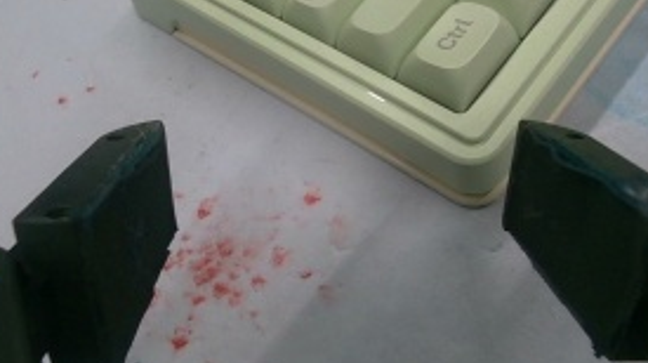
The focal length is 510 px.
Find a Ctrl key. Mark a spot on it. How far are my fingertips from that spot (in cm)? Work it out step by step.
Where the fingertips would meet: pixel (336, 166), depth ≈ 10.8 cm
Ctrl key: pixel (458, 57), depth ≈ 10.8 cm
Forward = object depth − fingertip depth = 10.8 − 10.8 = 0.0 cm
Right of the fingertips ≈ 2.6 cm
Down from the fingertips ≈ -2.3 cm
Total distance = √(forward² + right² + down²) = √(0.0² + 2.6² + (-2.3)²) = 3.5 cm
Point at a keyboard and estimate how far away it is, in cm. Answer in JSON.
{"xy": [425, 20], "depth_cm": 11.8}
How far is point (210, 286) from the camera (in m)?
0.136
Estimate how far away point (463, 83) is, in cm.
10.9
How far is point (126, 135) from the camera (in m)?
0.099
